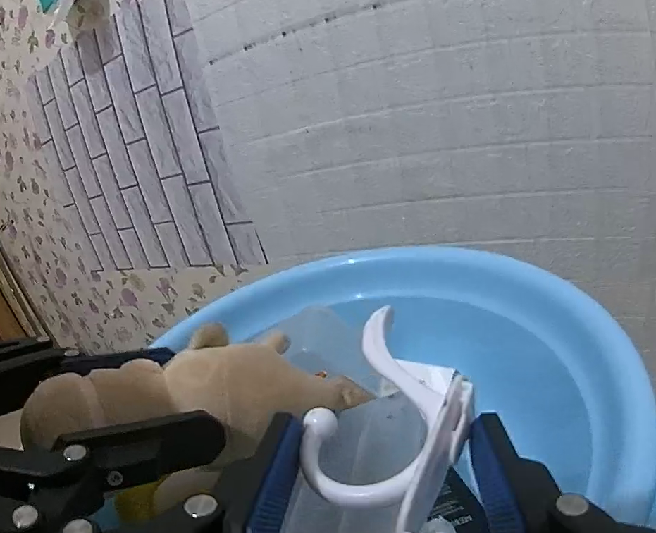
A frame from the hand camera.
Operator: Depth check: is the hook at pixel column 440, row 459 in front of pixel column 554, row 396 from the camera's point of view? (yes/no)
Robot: yes
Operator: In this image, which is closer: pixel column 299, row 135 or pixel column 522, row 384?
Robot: pixel column 522, row 384
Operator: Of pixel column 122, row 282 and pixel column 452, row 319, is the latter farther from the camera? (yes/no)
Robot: no
